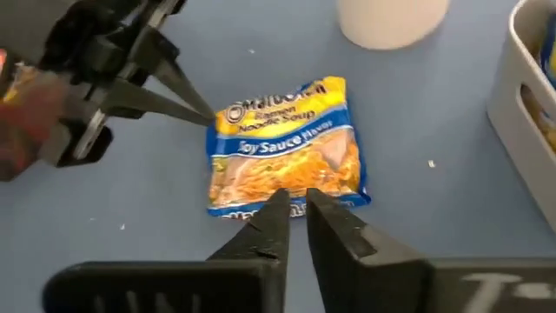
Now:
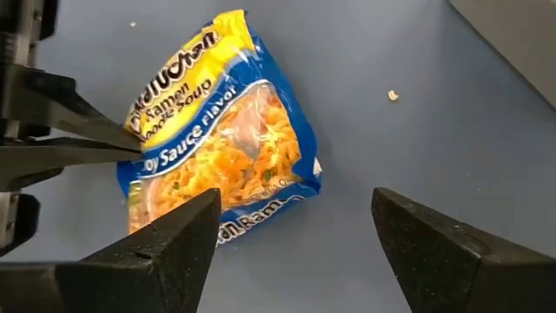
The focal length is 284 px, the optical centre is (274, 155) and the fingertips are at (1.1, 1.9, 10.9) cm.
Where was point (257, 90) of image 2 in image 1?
[346, 131]
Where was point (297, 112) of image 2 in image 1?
[361, 152]
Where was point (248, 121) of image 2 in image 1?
[336, 147]
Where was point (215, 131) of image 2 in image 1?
[311, 145]
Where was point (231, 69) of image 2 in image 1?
[331, 111]
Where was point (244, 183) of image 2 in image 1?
[323, 183]
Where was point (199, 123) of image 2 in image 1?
[299, 135]
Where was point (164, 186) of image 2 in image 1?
[258, 166]
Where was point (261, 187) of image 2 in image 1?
[336, 188]
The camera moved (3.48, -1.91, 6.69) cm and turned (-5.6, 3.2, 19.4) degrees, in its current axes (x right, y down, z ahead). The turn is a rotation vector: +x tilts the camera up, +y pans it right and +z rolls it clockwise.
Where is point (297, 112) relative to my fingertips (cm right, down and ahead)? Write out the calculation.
In image 1: (361, 152)
Lens distortion: small
Without the rotation = (361, 152) rotated by (5.6, -3.2, -19.4) degrees = (335, 99)
Disparity in x = 335 - 297 = 38 px
Pixels from centre = 335 - 274 = 61 px
Depth = (focal length * move right - pixels from centre * move ahead) / disparity = (284 * 3.48 - 61 * 6.69) / 38 = (988.32 - 408.09) / 38 = 580.23 / 38 = 15.3 cm
Right of the camera = (x - centre x) * depth / focal length = (297 - 274) * 15.3 / 284 = 1.2 cm
Down from the camera = (y - centre y) * depth / focal length = (112 - 155) * 15.3 / 284 = -2.3 cm
From the fingertips = (right, down, depth) - fingertips = (1.2, -2.3, 15.3) - (1.1, 1.9, 10.9) = (0.1, -4.2, 4.4) cm
Between the fingers? no
